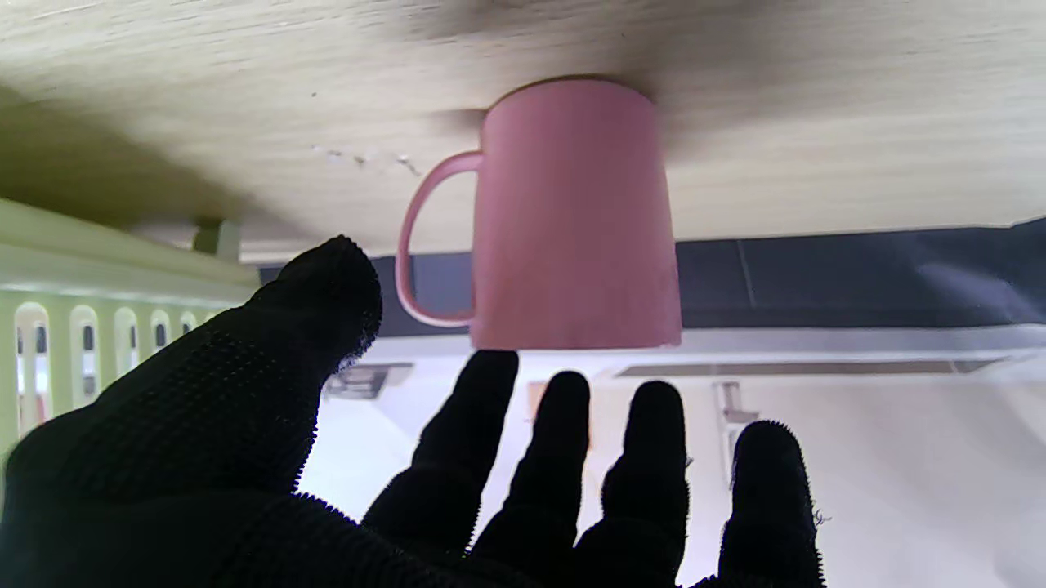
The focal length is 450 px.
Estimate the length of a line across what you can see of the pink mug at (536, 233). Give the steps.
Actual size ≈ 8.7 cm
Edge pixels: (534, 85), (539, 348)
Apparent size = √((539 − 534)² + (348 − 85)²) = 263 px
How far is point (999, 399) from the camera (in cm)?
44.1
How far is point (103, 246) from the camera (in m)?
0.193
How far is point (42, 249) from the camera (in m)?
0.159
